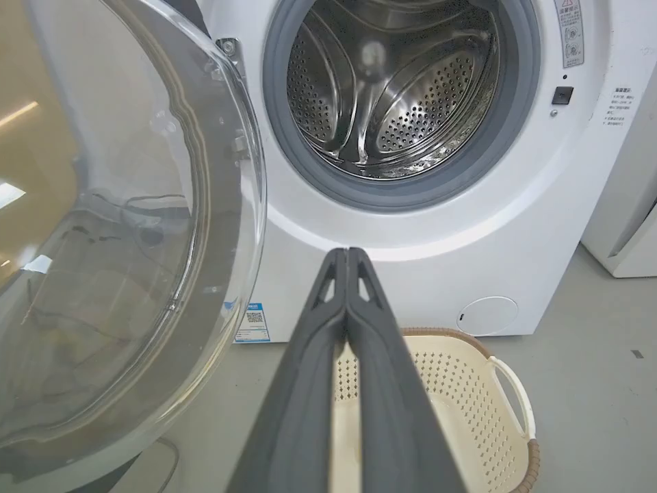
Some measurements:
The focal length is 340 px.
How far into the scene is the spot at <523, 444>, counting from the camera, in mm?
381 millimetres

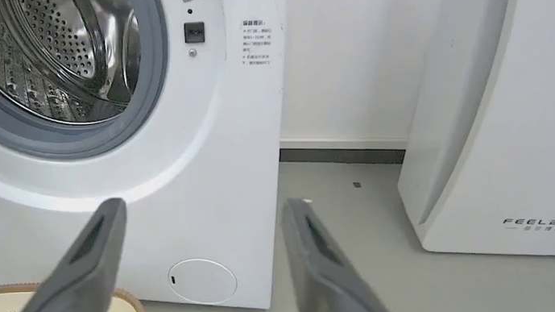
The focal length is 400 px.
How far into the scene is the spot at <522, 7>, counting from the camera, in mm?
574 millimetres

